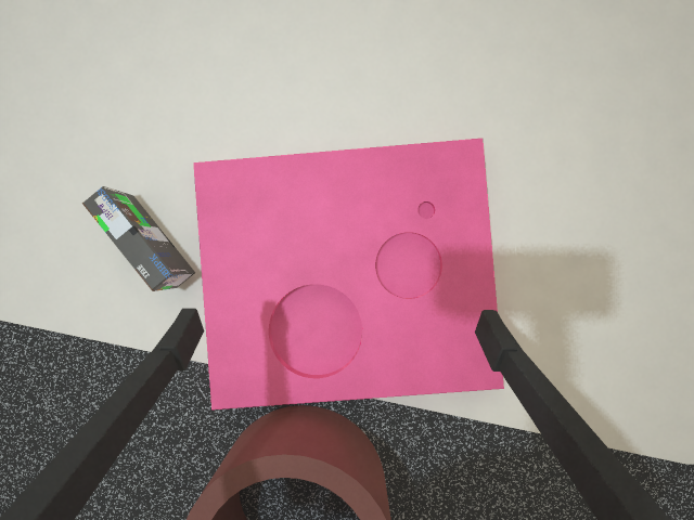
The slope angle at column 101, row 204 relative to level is 0°.
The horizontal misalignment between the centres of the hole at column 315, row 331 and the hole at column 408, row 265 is 6.4 cm.
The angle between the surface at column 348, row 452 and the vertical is 0°.
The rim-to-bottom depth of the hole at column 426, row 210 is 0.3 cm.
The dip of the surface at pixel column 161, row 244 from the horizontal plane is 90°.
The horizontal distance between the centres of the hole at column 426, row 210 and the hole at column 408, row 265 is 3.2 cm.
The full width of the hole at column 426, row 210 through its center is 1.0 cm.
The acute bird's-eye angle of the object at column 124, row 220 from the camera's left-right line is 51°.
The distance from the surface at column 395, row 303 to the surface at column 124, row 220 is 14.9 cm.
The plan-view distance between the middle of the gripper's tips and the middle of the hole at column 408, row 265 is 4.2 cm.
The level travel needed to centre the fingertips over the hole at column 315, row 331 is 2.2 cm.
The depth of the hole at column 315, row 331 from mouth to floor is 0.6 cm.
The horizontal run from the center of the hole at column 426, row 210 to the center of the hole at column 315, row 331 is 9.1 cm.
